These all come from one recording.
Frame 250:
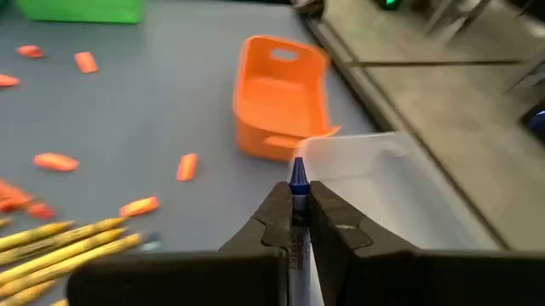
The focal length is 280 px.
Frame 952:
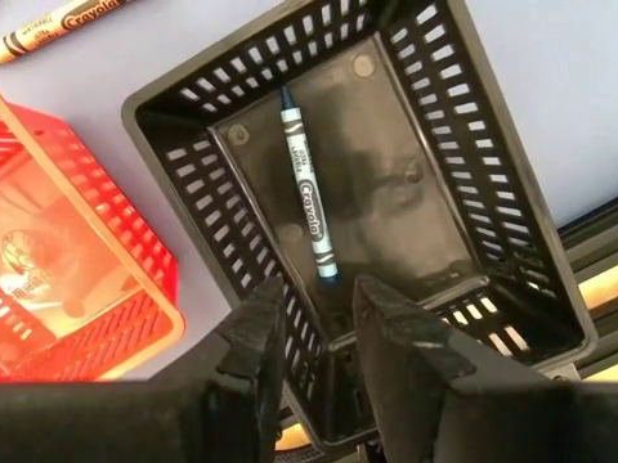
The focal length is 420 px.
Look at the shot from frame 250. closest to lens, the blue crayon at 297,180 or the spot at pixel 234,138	The blue crayon at 297,180.
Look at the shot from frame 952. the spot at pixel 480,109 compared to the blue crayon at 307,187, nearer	The spot at pixel 480,109.
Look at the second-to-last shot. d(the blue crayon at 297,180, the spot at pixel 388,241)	4.6 centimetres.
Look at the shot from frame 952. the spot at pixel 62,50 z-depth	17.2 centimetres.
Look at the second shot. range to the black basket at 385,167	19.2 centimetres.
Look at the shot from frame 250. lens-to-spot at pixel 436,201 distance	24.7 centimetres.
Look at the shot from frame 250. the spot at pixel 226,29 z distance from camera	44.2 centimetres.
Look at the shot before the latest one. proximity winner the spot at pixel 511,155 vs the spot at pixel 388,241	The spot at pixel 388,241.
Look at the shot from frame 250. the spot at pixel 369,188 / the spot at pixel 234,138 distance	15.8 centimetres.
